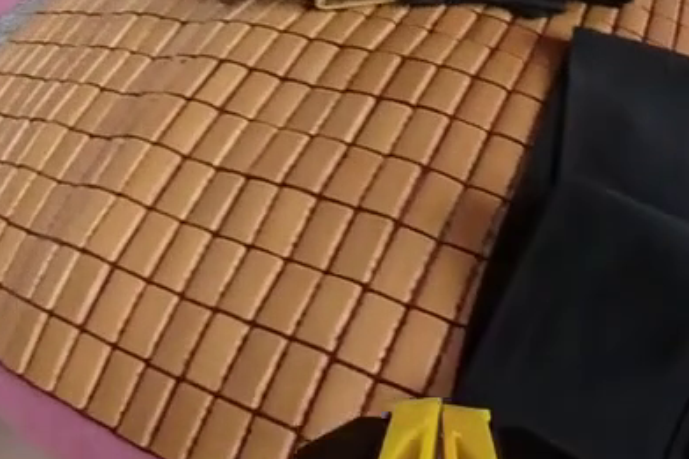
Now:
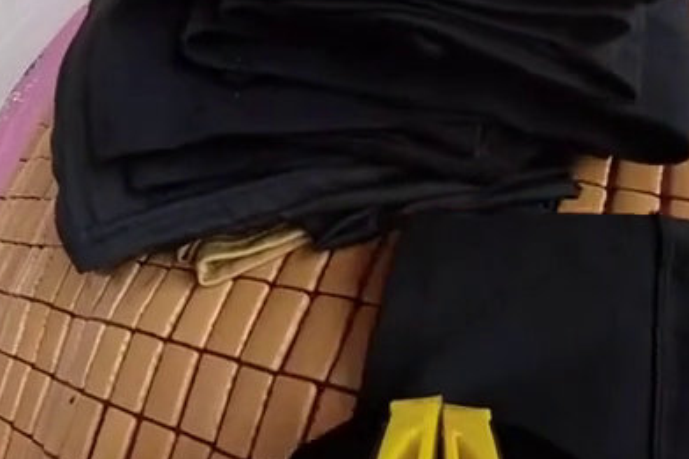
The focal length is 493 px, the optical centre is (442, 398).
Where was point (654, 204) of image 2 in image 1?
[609, 28]
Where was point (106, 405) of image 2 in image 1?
[218, 63]
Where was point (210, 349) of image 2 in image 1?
[317, 38]
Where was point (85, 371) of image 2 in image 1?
[199, 46]
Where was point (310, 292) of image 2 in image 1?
[394, 23]
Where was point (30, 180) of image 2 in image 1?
out of view
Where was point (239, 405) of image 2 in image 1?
[339, 65]
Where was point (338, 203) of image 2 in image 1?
out of view
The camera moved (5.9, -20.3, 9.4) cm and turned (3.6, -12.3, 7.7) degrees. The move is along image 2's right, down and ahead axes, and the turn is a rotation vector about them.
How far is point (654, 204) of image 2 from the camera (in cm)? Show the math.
In image 1: (609, 28)
Lens distortion: too large to triangulate
Depth by eye ≈ 20.5 cm
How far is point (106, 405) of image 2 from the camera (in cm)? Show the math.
In image 1: (218, 63)
Lens distortion: too large to triangulate
Depth by eye ≈ 23.1 cm
